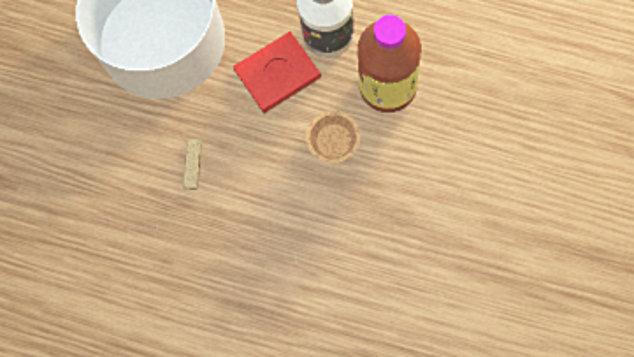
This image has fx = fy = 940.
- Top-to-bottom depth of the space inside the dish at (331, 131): 15 millimetres
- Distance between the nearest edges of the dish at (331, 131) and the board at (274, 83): 42 millimetres
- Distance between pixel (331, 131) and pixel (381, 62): 132 millimetres
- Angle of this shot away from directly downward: 15 degrees
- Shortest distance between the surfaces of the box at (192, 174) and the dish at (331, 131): 114 millimetres
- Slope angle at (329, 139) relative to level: 1 degree
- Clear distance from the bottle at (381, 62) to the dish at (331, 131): 27 millimetres
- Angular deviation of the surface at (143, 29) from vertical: 90 degrees
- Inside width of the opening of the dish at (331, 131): 49 millimetres
